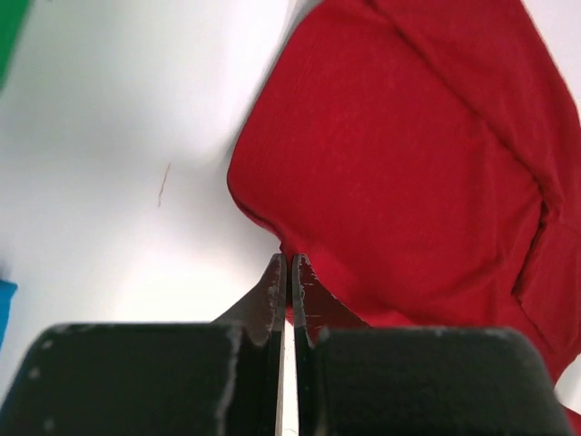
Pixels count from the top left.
Q1. Let me check the distance from the spot at pixel column 451, row 201 to the spot at pixel column 79, row 232.
[A] 42 centimeters [B] 29 centimeters
A1. B

Q2. I'd like the distance from the camera to the spot at pixel column 401, row 113.
[A] 17 centimeters [B] 72 centimeters [C] 44 centimeters [D] 27 centimeters
A2. D

Q3. Along the optical axis, what's the offset from the spot at pixel column 420, row 385 to the spot at pixel column 536, row 245?
[A] 19 centimeters [B] 5 centimeters [C] 38 centimeters [D] 9 centimeters
A3. C

